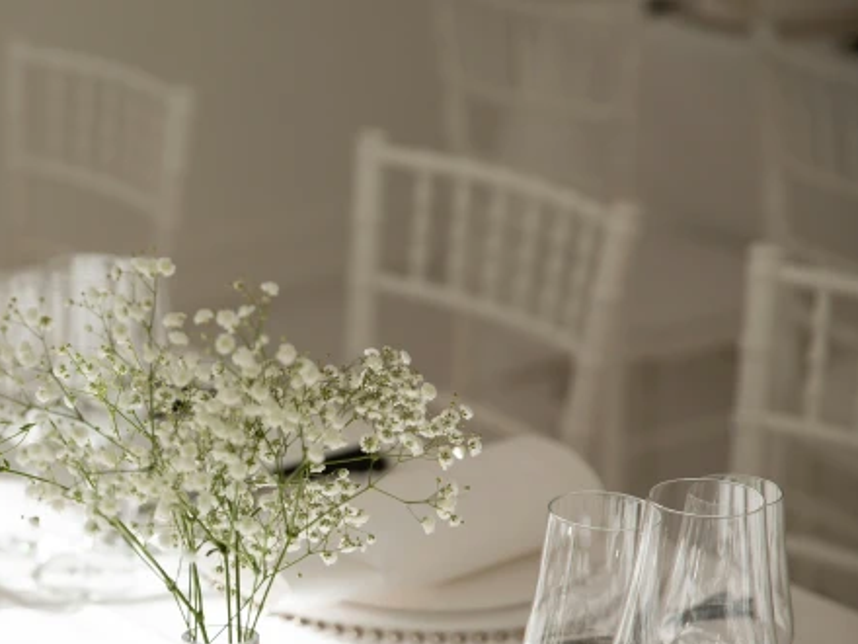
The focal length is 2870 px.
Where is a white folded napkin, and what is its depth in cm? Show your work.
Location: (449, 549)
Opposite edges: (281, 607), (585, 463)
Apparent size = sqrt((585 - 281)^2 + (607 - 463)^2) = 336 px
Physical size ≈ 20.1 cm
Depth = focal length * physical size / apparent size = 2870 * 20.1 / 336 = 171.7 cm
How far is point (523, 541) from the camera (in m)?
1.726
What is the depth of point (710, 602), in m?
1.368
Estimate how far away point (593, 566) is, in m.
1.422
